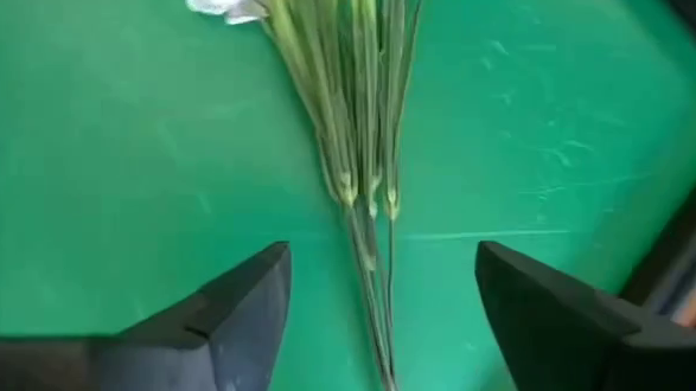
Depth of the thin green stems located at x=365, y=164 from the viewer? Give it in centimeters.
16.6 cm

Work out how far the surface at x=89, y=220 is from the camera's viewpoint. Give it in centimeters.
15.3 cm

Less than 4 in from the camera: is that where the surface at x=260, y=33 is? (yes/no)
No

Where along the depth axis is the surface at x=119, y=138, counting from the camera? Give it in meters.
0.155 m

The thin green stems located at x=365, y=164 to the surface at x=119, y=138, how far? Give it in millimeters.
102 mm

